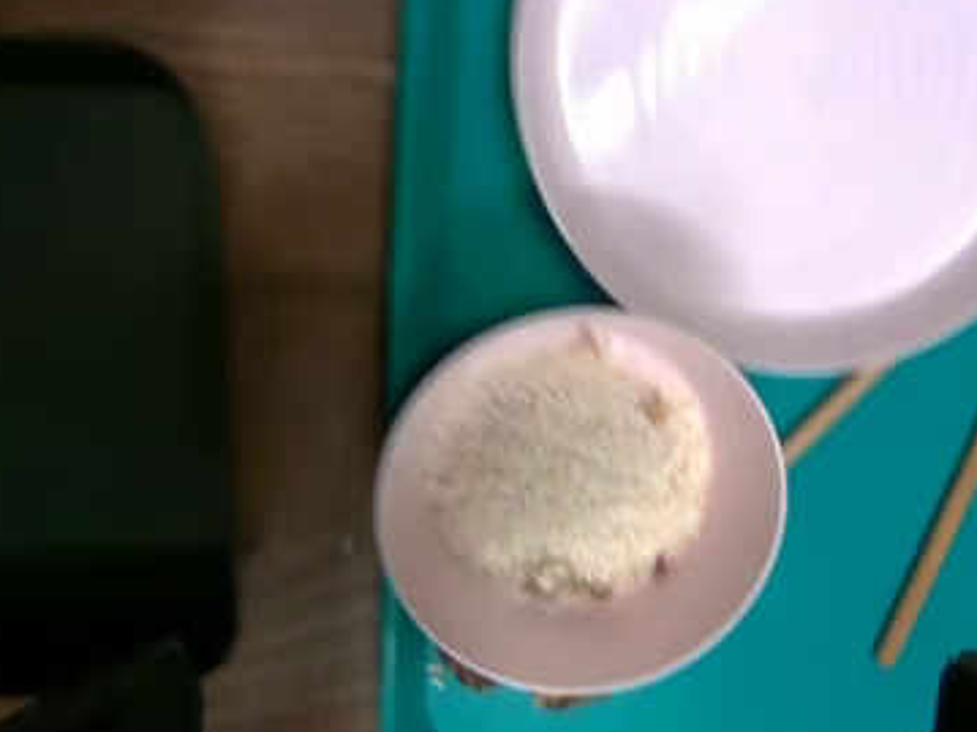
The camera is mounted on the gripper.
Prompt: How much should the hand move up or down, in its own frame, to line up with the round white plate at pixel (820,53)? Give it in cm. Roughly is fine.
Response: 4 cm up.

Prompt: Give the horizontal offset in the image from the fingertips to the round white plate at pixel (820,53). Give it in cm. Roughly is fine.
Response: 8 cm right.

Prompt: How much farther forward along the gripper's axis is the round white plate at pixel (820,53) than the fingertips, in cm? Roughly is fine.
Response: 22 cm.

